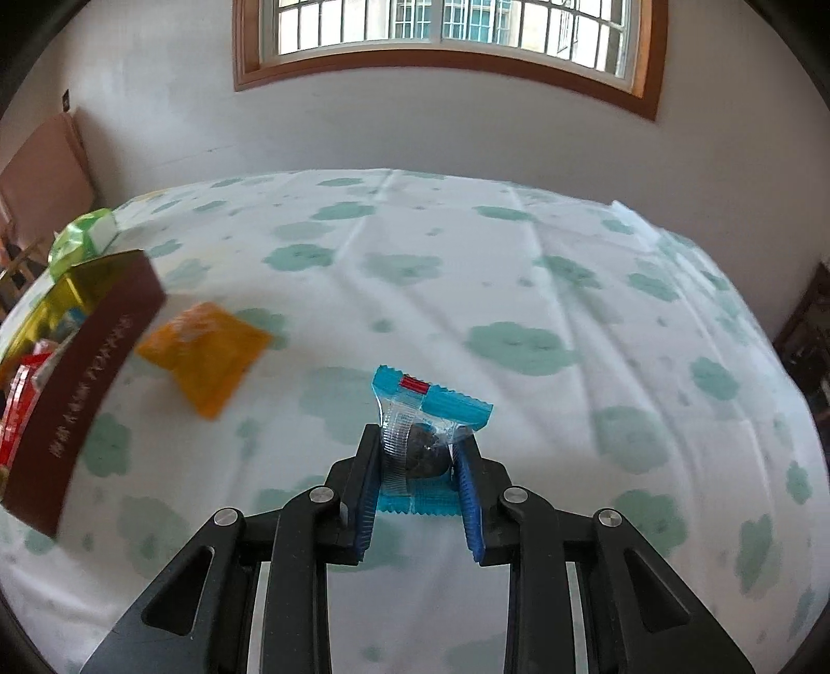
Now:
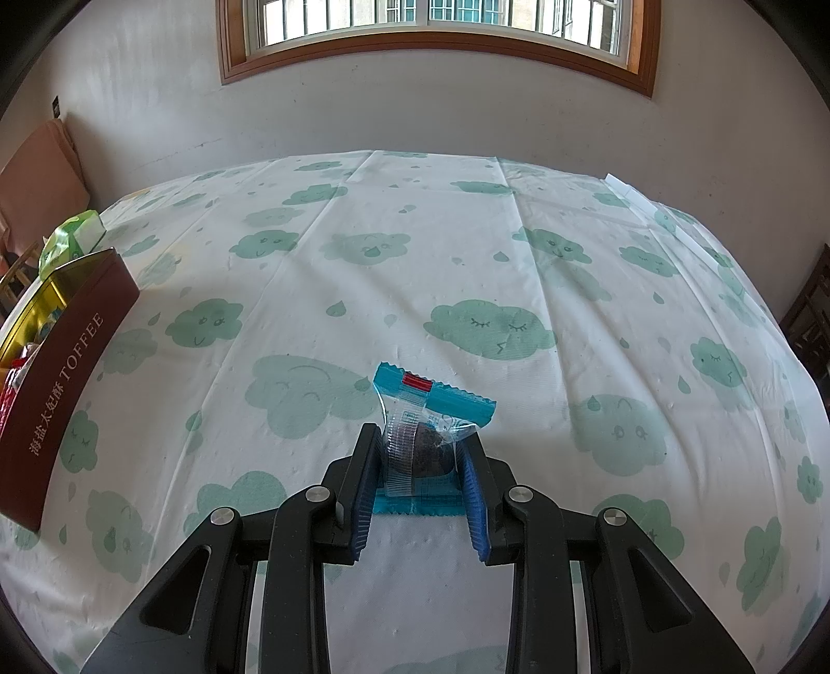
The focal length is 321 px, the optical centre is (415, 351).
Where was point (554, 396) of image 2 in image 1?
[578, 408]
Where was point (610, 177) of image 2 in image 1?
[616, 203]
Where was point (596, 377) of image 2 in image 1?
[611, 391]
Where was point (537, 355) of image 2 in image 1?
[561, 372]
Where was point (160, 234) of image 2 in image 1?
[182, 238]
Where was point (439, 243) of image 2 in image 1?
[468, 267]
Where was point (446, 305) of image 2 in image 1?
[481, 325]
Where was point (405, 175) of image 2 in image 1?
[428, 197]
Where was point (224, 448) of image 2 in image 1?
[281, 454]
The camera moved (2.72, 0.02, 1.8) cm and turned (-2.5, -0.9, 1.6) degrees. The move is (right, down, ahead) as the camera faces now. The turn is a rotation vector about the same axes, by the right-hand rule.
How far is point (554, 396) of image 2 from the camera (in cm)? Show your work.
Same point in image 1: (578, 408)
Lens distortion: too large to triangulate
Depth by eye ~ 14.4 cm
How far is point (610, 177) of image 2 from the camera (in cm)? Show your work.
Same point in image 1: (616, 203)
Lens distortion: too large to triangulate
Depth by eye ~ 35.9 cm
